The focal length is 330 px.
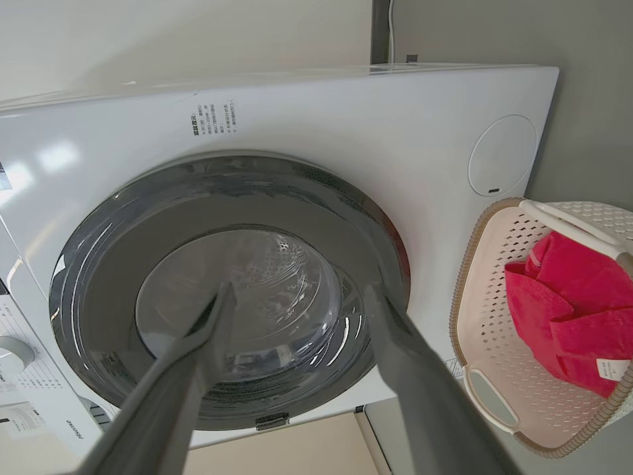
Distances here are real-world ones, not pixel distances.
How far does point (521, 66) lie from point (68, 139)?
0.568m

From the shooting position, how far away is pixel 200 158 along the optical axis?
36.0 cm

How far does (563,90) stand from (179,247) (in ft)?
1.863

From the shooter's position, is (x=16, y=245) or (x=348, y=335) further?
(x=348, y=335)

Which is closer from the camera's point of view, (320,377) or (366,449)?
(320,377)

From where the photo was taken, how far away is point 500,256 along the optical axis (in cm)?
51.7

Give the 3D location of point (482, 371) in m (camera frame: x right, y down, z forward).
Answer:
(0.279, 0.224, 0.538)

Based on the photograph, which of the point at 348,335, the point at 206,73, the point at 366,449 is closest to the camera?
the point at 348,335

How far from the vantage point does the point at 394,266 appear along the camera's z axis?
486mm

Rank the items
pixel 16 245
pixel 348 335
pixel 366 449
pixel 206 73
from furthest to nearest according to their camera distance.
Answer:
pixel 366 449, pixel 206 73, pixel 348 335, pixel 16 245

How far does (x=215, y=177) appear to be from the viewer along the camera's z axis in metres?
0.366

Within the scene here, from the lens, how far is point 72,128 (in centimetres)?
33.7

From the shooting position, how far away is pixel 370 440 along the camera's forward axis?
159.8 centimetres

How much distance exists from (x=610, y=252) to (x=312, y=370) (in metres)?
0.465

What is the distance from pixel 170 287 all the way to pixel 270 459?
1.510 meters

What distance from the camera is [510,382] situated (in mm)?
515

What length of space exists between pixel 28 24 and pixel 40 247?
27.14 inches

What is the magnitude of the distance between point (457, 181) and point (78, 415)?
2.459ft

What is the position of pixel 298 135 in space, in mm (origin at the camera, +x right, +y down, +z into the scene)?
(-23, -124, 406)

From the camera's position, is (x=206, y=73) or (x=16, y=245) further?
(x=206, y=73)

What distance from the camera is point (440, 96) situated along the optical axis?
1.427ft

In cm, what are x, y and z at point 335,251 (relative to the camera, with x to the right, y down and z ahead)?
(2.6, 1.9, 46.4)

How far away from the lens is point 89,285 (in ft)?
1.248
